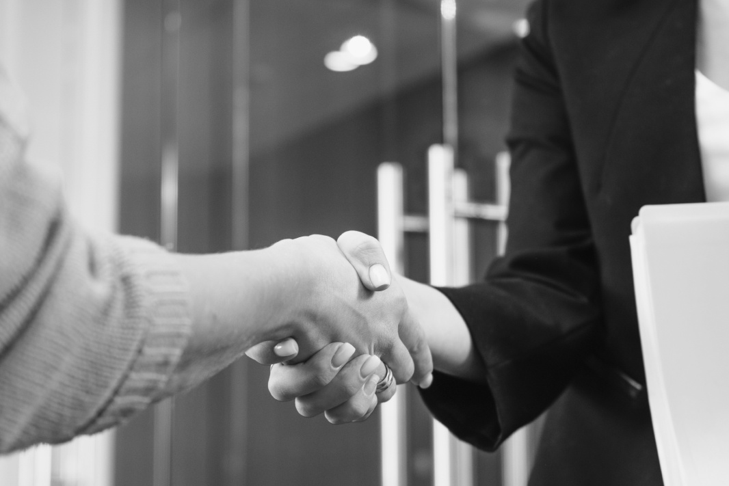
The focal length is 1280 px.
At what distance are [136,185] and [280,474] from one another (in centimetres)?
111

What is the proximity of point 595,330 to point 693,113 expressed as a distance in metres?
0.22

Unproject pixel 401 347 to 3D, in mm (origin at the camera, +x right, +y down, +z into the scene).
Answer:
(31, 89, 1086)

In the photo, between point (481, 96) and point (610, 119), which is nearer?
point (610, 119)

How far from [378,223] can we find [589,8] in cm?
128

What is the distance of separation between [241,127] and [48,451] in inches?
47.0

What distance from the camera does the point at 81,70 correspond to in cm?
393

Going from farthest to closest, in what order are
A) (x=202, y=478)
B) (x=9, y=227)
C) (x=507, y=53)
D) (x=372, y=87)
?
(x=202, y=478), (x=372, y=87), (x=507, y=53), (x=9, y=227)

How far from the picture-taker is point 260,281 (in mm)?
778

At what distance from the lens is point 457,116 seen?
238 centimetres

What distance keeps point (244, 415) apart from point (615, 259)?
199 centimetres

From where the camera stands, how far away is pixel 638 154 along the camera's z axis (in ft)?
3.86

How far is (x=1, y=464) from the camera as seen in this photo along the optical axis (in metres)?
4.07

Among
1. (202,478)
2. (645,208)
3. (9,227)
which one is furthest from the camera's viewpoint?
(202,478)

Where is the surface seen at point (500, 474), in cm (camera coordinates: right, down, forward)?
(24, 40, 221)

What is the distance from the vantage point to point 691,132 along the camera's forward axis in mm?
1152

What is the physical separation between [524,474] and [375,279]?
1.18 meters

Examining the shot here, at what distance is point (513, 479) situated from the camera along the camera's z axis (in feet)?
7.18

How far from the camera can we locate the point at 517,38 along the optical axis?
7.28 ft

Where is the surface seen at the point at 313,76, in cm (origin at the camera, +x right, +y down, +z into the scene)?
(-12, -38, 290)

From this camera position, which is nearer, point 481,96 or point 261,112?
point 481,96

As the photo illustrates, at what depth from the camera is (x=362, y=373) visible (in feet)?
3.44
